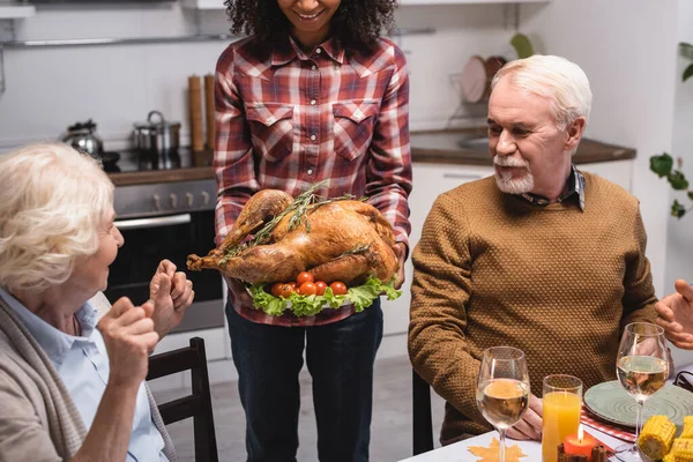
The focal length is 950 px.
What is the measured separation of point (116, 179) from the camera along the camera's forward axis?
11.5 feet

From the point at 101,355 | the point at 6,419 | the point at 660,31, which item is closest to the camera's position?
the point at 6,419

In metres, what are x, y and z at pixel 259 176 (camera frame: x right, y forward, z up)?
(-0.21, 2.34, 0.14)

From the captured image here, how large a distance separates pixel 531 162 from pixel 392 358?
2.25 meters

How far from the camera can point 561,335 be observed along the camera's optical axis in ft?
6.75

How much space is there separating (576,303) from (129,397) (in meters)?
1.09

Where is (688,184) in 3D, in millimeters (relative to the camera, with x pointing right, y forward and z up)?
(1343, 3730, 183)

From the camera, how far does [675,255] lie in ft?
12.7

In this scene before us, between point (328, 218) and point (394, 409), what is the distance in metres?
1.94

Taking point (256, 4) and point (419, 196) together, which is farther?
point (419, 196)

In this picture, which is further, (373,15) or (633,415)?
(373,15)

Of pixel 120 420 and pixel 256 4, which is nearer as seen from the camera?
pixel 120 420

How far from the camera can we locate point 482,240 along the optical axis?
6.84 ft

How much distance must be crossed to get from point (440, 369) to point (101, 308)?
0.69 metres

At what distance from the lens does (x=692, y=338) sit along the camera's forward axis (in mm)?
1867

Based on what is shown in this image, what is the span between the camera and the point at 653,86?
3.75 metres

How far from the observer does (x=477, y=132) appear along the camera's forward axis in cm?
450

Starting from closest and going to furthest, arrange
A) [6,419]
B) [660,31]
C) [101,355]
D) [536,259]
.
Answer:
[6,419], [101,355], [536,259], [660,31]

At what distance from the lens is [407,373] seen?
4.03 metres

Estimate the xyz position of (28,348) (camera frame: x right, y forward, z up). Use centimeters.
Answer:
(-48, 142, -18)

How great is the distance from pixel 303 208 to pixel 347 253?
13cm

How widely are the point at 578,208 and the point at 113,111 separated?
8.03ft

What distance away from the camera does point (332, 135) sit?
229cm
